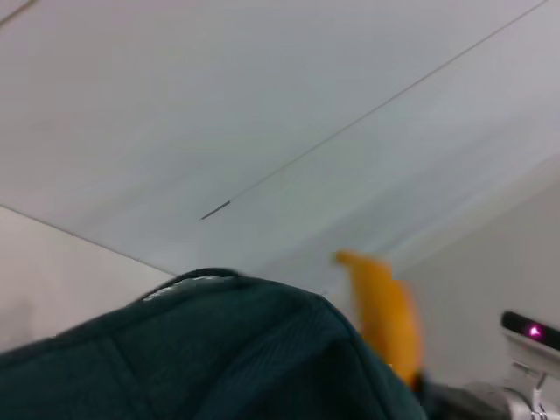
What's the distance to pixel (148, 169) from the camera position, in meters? Around 0.526 meters.
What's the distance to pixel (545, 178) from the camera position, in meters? Around 1.301 meters.
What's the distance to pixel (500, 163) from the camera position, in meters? Around 1.029 meters.
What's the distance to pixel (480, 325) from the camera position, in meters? Around 1.395 meters.
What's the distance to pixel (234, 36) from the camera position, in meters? Around 0.426 meters.
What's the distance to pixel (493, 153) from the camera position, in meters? Around 0.967 meters.
